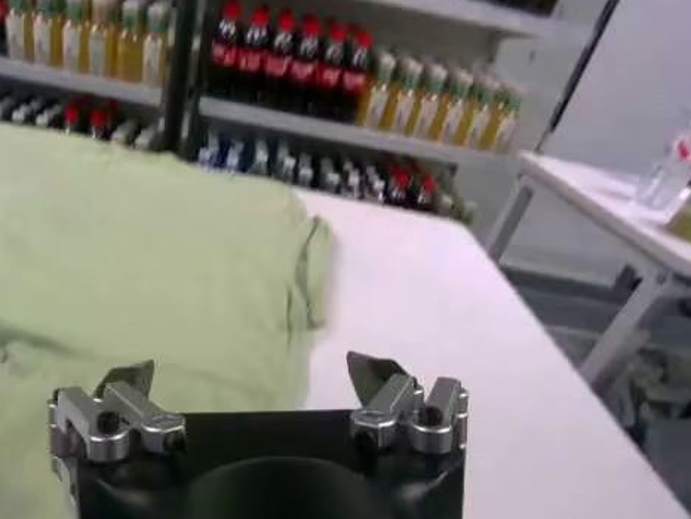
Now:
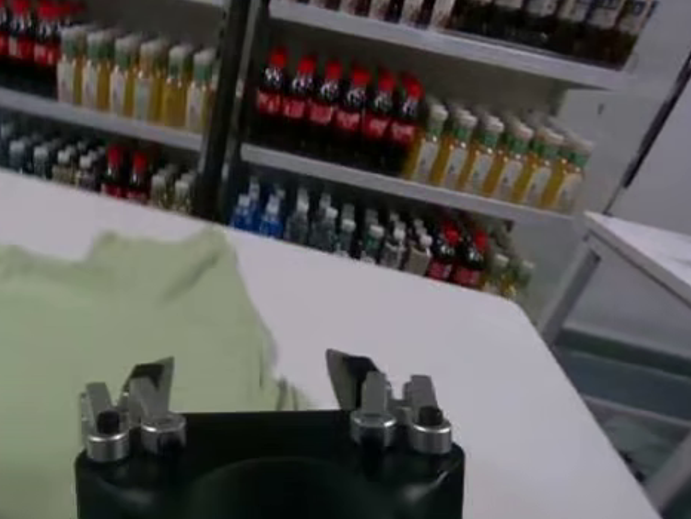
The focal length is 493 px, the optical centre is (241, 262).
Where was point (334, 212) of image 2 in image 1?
[292, 162]
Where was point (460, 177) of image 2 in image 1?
[408, 123]
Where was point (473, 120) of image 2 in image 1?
[419, 68]
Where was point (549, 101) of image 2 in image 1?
[486, 50]
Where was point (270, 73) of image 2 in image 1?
[225, 25]
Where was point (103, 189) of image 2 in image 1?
hidden
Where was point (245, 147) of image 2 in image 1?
[203, 101]
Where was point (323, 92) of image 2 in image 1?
[278, 44]
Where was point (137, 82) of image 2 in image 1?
[91, 36]
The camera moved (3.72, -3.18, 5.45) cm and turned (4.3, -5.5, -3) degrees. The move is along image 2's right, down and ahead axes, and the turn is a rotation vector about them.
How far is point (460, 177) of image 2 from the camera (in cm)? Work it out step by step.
Same point in image 1: (408, 123)
Lens distortion: small
Without the rotation = (408, 123) rotated by (-4.3, 5.5, 3) degrees = (465, 168)
Parallax in y = 168 − 177 = -9 px, too small to triangulate
Depth by eye ≈ 127.3 cm
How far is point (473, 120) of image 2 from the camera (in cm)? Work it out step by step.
Same point in image 1: (419, 68)
Lens distortion: small
Without the rotation = (419, 68) rotated by (-4.3, 5.5, 3) degrees = (478, 113)
Parallax in y = 113 − 120 = -7 px, too small to triangulate
Depth by eye ≈ 121.8 cm
